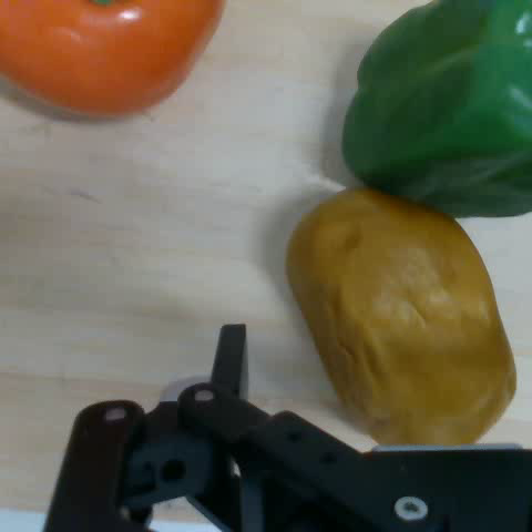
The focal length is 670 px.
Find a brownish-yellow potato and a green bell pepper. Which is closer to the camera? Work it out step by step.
Brownish-yellow potato: at (400, 310), depth ≈ 19.9 cm
Green bell pepper: at (494, 99), depth ≈ 17.7 cm
Depths: 17.7 < 19.9
Answer: green bell pepper
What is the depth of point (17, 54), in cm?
19.4
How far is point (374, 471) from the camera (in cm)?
10.3
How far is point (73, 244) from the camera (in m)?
0.23
